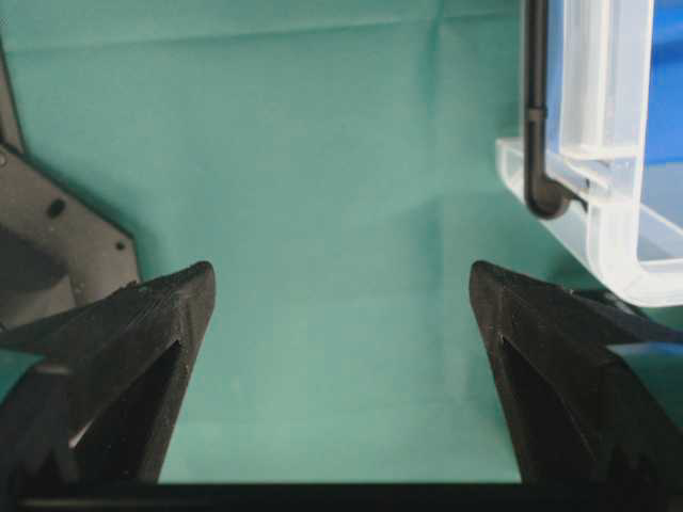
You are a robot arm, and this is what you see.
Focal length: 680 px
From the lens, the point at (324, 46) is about three hundred seventy-one millimetres away.
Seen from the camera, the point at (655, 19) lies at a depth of three hundred fifty millimetres.
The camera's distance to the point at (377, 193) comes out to three hundred ninety-nine millimetres.
